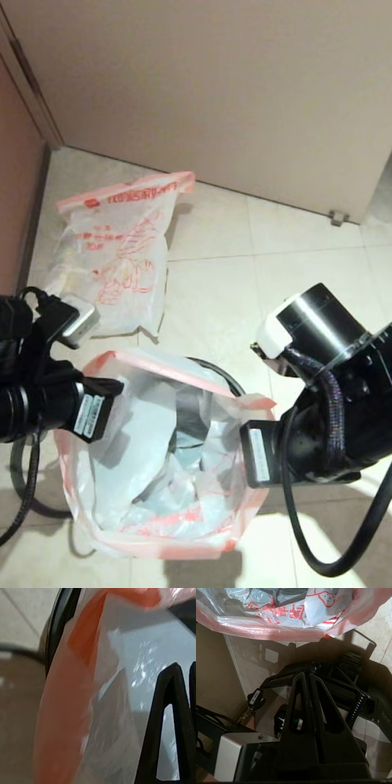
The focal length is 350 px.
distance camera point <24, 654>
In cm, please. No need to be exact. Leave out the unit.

52

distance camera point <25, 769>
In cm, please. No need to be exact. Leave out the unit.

54

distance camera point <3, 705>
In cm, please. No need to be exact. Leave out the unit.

53

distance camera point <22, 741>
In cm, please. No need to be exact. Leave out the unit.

53

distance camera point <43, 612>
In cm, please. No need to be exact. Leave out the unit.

52

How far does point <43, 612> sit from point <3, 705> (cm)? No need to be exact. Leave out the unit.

14

